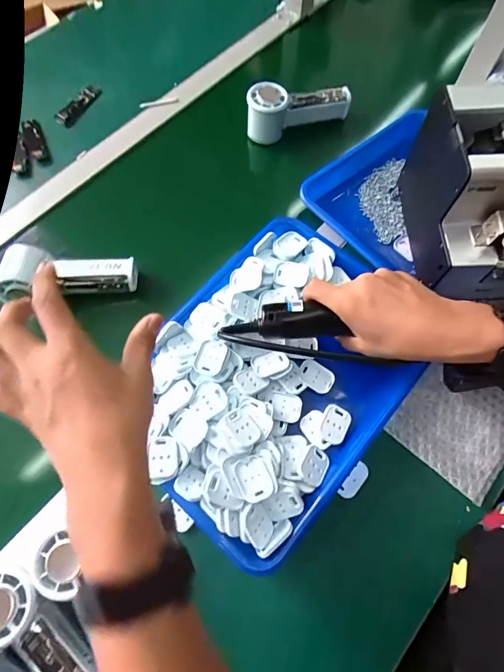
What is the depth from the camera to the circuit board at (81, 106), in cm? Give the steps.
Edges: (95, 86), (60, 124)
True span parallel to the image plane ~ 8.1 cm
Span in pixels = sqrt((95 - 60)**2 + (124 - 86)**2) = 52 px
Focal length ~ 370 px
Distance from the camera = focal length * true span / span in pixels = 370 * 8.1 / 52 = 57.6 cm
